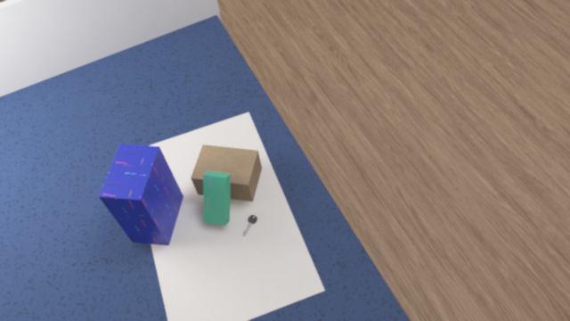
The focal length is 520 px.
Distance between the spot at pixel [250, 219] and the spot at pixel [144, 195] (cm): 23
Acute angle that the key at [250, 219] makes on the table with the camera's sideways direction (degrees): 63
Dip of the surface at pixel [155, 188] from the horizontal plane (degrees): 90
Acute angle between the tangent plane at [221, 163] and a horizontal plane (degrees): 0
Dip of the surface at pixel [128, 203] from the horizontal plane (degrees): 89
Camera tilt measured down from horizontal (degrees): 54
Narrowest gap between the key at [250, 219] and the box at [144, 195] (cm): 14
